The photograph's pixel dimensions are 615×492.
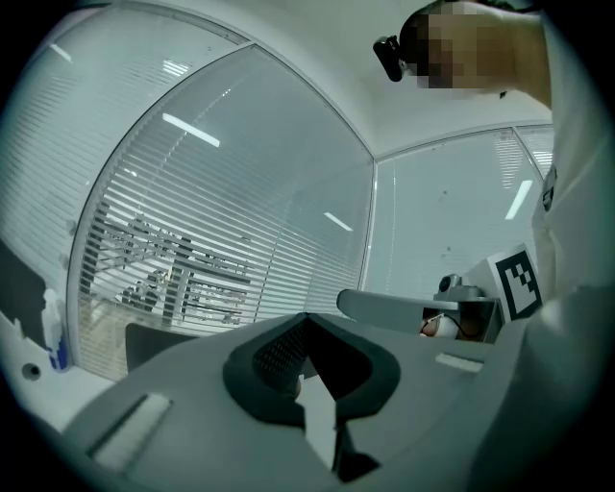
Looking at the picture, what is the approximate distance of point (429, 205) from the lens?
719 mm

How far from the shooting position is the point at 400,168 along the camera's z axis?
0.93 meters

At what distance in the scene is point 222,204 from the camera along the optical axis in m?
0.40

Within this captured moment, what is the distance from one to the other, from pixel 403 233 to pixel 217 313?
100.1 centimetres

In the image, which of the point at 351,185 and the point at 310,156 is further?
the point at 351,185

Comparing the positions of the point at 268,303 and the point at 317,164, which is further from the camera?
the point at 317,164

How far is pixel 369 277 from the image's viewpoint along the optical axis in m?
0.87

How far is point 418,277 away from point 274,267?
736 millimetres

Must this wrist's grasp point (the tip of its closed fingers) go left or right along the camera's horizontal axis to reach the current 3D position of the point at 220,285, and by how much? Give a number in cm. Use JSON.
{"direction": "left", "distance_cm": 27.9}

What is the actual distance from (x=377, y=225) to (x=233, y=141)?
93.7 cm

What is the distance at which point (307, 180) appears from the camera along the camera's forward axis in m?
0.62

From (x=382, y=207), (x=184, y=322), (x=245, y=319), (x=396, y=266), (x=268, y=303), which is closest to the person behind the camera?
(x=184, y=322)

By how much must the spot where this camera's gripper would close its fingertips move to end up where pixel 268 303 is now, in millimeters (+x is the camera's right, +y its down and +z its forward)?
(-154, 164, 389)

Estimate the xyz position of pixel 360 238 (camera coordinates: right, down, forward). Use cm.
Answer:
(33.2, -3.3, 89.4)

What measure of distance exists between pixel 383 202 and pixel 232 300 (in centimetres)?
107.1

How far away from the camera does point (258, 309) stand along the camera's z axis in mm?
474

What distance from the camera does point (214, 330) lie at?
0.38 m

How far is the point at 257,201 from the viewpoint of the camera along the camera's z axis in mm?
473

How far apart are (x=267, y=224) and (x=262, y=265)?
14.6 cm

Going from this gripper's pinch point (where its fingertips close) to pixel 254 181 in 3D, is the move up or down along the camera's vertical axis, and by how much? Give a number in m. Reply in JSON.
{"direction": "up", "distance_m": 0.272}

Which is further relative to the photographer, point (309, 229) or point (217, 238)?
point (309, 229)

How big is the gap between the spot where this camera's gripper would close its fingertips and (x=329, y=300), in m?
0.65

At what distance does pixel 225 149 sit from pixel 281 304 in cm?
58.7

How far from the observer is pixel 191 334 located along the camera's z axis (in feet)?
1.06

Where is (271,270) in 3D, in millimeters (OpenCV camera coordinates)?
(-134, 96, 509)

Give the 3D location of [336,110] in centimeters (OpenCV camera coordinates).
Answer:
(19.3, -91.9, 77.6)

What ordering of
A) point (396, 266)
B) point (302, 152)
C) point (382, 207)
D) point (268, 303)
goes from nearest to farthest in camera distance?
point (268, 303), point (302, 152), point (396, 266), point (382, 207)
